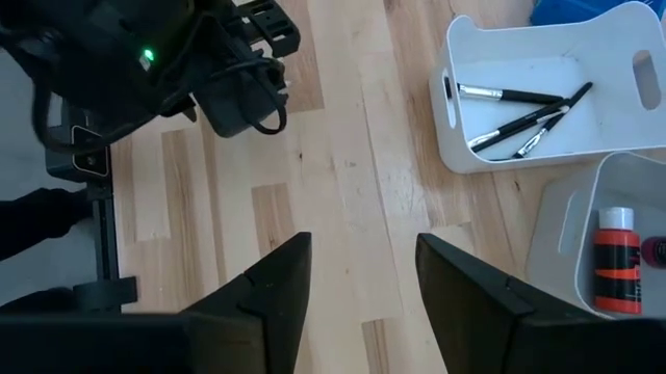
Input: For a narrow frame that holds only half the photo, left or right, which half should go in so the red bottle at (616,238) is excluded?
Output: left
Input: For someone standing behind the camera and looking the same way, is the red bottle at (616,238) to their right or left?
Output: right
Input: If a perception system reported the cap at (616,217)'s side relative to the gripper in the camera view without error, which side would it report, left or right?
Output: right
